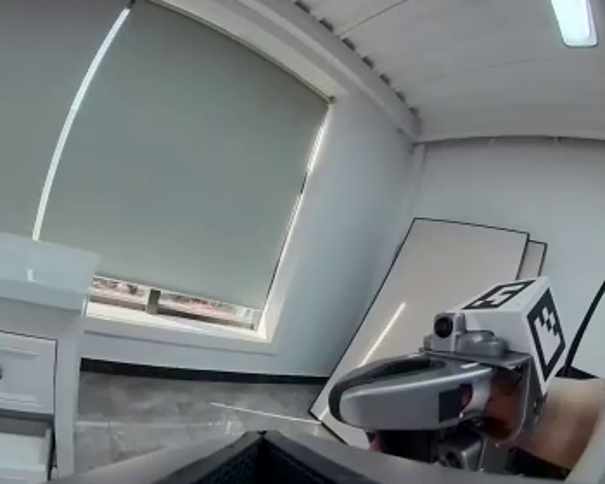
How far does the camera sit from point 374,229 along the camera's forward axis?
271.8 cm

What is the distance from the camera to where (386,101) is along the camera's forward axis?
2.566 m

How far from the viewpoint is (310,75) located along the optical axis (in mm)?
2283

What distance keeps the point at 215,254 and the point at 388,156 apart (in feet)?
6.665

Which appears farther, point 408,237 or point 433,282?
point 408,237

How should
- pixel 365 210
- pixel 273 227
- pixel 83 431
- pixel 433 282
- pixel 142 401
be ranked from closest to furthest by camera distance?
pixel 83 431, pixel 142 401, pixel 433 282, pixel 273 227, pixel 365 210

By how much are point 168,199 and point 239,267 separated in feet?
2.492

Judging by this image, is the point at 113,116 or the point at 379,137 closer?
the point at 113,116

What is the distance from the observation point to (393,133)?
2810 mm

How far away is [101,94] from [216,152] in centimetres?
92.0

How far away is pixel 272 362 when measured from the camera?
2.097m

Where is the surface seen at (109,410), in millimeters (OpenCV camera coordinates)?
(-1030, 864, 965)

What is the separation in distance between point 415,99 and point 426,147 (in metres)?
0.563

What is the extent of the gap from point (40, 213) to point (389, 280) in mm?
2608

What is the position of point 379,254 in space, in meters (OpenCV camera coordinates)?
(0.821, 0.122, 2.808)

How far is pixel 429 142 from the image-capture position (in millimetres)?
2950

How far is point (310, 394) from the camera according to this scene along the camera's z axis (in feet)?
7.034

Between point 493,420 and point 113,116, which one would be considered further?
point 113,116

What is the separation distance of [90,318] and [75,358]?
1.071 metres

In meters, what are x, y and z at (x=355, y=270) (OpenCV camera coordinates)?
(0.525, 0.272, 2.600)

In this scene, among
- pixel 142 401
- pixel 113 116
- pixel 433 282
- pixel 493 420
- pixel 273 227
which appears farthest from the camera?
pixel 273 227

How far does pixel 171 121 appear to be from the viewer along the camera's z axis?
1719 millimetres

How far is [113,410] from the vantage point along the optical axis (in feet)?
3.200
